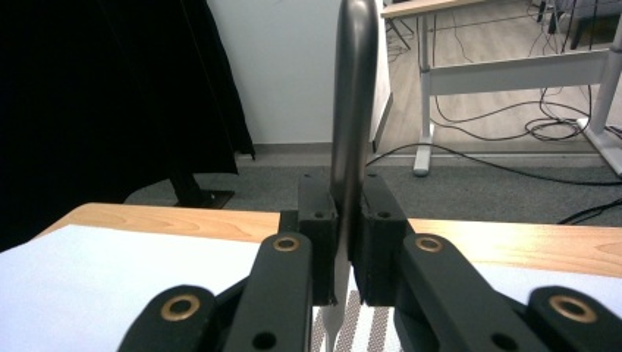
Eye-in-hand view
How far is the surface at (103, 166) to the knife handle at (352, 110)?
5.1 feet
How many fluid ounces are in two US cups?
Two US cups hold 16 US fluid ounces.
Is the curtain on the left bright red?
No, it's black.
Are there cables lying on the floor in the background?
Yes, several dark cables.
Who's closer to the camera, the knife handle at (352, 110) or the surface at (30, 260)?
the knife handle at (352, 110)
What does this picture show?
A black two-fingered gripper holds a shiny metal utensil upright over a wooden-edged table with a white covering, with a dark curtain, a wall and another table behind it.
